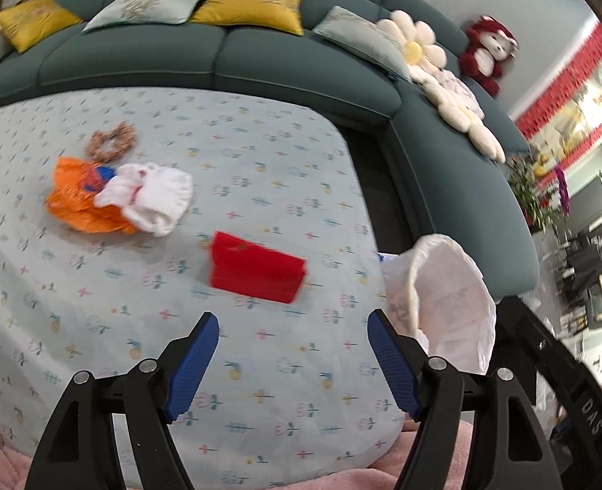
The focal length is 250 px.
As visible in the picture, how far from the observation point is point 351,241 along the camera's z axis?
33.9 cm

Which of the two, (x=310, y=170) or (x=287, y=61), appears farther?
(x=287, y=61)

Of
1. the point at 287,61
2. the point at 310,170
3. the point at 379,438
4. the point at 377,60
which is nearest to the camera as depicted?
the point at 379,438

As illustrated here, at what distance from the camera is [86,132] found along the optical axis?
258 mm

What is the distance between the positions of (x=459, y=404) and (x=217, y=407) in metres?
0.215

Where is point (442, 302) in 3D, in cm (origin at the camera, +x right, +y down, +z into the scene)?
(29.9, 12.0, 46.9)

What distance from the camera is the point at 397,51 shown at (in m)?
0.797

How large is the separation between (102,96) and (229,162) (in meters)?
0.306

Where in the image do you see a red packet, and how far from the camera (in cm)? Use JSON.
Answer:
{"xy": [255, 272], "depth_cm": 24.0}

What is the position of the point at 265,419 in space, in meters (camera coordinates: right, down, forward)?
(-0.033, 0.169, 0.204)

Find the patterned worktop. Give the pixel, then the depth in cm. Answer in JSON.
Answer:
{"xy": [248, 175], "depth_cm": 32.6}

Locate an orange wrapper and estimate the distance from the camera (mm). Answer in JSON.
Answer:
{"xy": [74, 202], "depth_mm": 189}

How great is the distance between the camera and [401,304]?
0.307 meters

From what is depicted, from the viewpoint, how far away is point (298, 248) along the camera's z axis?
0.997 feet

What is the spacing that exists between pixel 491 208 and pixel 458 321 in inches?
19.64

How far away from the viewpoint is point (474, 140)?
80.7cm

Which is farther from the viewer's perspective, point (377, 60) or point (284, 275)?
point (377, 60)

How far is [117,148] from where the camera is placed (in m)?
0.254

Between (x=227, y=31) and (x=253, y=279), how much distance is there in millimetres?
954

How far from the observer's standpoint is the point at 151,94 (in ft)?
1.098

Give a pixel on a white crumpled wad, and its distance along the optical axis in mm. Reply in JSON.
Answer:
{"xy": [147, 196], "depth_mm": 216}
